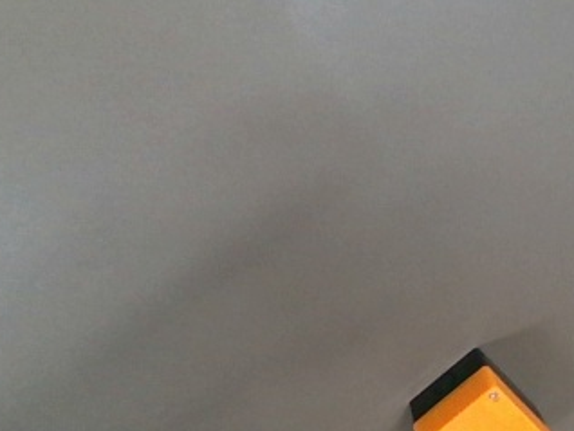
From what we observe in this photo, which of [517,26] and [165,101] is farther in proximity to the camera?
[165,101]

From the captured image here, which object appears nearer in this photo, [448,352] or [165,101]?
[165,101]

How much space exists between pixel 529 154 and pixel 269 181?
0.18 m

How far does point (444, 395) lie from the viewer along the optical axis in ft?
1.64

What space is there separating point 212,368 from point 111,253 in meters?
0.11

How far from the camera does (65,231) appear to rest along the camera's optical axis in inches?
20.19

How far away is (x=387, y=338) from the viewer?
0.52 m

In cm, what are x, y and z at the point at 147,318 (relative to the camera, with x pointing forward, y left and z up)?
(52.6, 10.0, -7.5)

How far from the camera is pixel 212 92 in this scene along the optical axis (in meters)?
0.48

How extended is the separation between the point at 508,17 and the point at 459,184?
11.8 cm

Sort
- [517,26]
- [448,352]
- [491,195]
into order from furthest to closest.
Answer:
[448,352] → [491,195] → [517,26]

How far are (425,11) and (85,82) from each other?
230 mm

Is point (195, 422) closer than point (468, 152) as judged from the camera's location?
No

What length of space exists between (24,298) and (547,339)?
387 mm

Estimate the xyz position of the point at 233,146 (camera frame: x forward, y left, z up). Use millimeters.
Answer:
(489, 35, 47)

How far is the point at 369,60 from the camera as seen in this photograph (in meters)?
0.47

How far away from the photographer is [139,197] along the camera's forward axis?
503mm

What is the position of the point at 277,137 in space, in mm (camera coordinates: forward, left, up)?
(486, 6, 53)

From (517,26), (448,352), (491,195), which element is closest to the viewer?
(517,26)

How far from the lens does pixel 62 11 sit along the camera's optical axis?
47.5cm

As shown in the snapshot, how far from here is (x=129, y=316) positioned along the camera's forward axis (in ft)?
1.73

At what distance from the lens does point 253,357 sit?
0.53 metres
